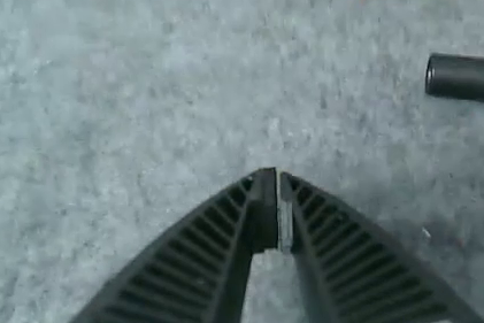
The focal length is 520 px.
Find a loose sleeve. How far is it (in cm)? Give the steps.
Location: (470, 77)
Edges: (469, 100), (473, 56)
Apparent size = sqrt((473 - 469)^2 + (100 - 56)^2) = 44 px
Actual size ≈ 1.8 cm
Distance = focal length * actual size / apparent size = 520 * 1.8 / 44 = 21.3 cm
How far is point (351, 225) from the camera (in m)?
0.104
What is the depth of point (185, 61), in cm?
23.9
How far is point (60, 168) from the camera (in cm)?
21.0
